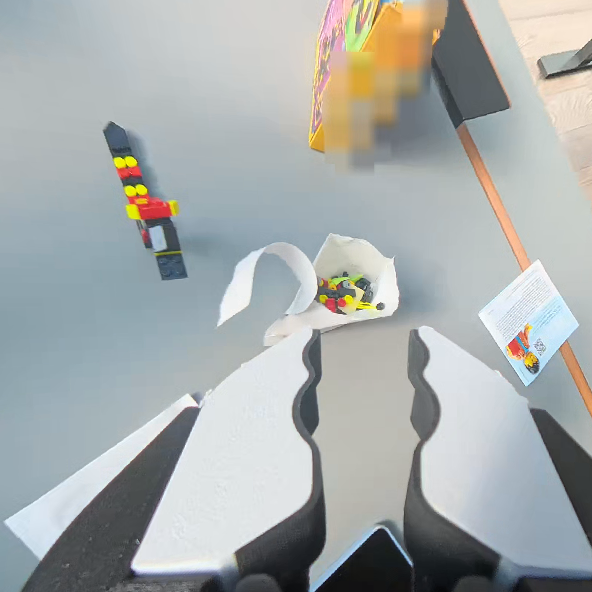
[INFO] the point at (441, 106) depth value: 520mm
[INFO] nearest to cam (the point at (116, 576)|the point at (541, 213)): the point at (116, 576)
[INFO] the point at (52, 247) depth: 363mm
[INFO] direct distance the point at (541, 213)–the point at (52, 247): 532mm
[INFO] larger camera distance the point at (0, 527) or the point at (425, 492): the point at (0, 527)
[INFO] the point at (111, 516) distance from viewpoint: 70mm
